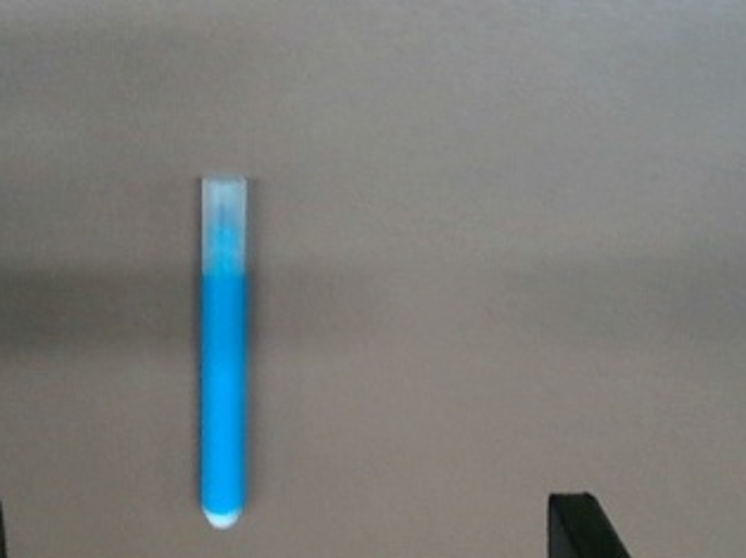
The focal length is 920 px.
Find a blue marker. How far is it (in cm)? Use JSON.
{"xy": [222, 364], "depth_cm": 33.2}
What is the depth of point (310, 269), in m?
0.338
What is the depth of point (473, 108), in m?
0.327
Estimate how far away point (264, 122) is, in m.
0.325
